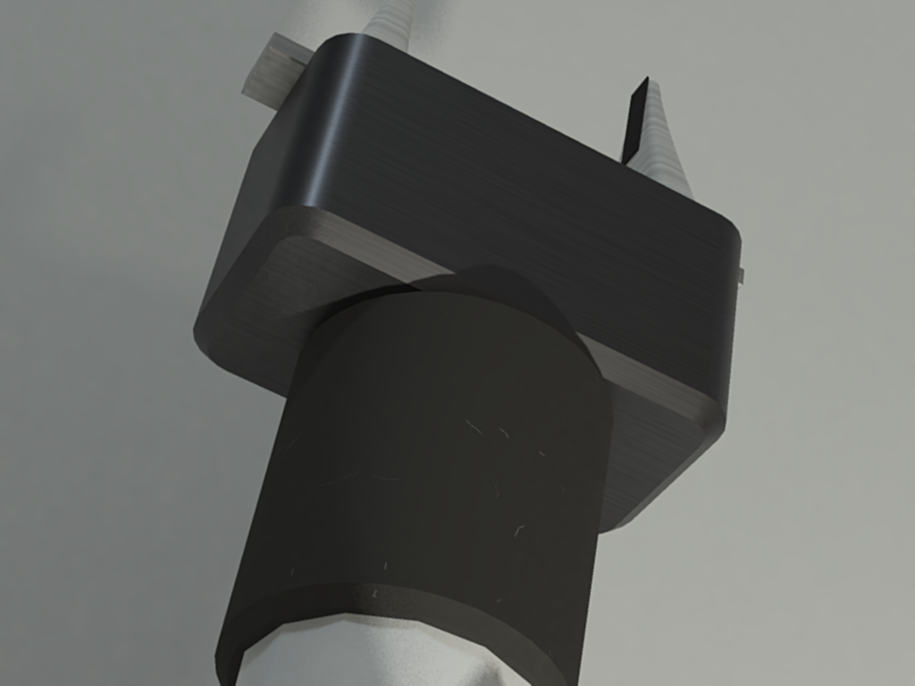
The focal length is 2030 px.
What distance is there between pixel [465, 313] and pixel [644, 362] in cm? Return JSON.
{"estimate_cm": 4.3}
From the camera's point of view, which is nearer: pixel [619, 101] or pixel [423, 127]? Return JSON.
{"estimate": "pixel [423, 127]"}
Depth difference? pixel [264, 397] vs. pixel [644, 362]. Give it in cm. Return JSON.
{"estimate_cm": 19.4}
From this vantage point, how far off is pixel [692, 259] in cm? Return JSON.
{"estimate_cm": 43.0}
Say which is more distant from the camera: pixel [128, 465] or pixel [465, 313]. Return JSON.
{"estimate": "pixel [128, 465]"}
